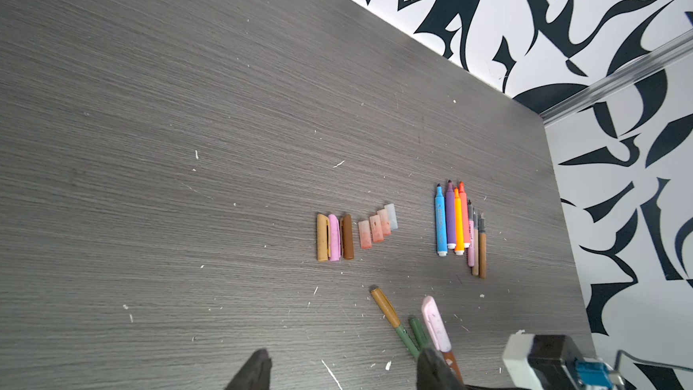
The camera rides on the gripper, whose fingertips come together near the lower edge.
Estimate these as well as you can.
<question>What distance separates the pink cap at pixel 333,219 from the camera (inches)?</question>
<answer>14.1 inches</answer>
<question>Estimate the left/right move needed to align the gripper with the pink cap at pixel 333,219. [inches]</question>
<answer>left: 0.3 inches</answer>
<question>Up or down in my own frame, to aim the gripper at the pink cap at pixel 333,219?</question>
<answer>down</answer>
